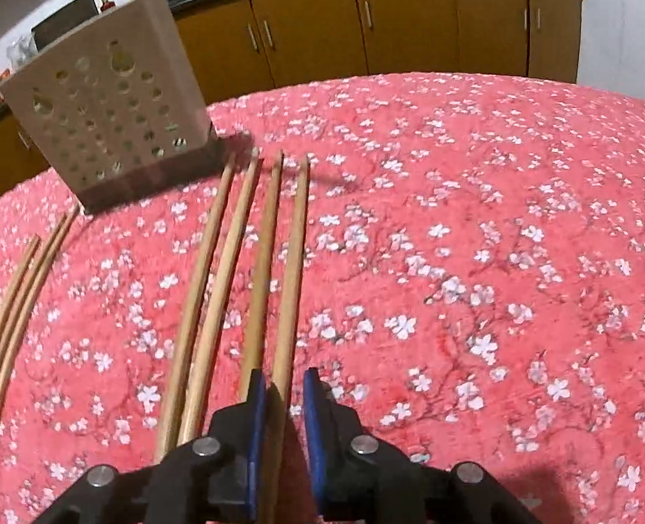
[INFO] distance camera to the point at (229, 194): 8.7 inches.
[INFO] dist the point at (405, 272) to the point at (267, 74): 51.2 inches.
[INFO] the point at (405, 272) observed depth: 6.2 inches.
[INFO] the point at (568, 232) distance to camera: 6.3 inches.
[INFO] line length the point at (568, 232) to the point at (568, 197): 1.4 inches.
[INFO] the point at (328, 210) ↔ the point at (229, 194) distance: 2.8 inches.
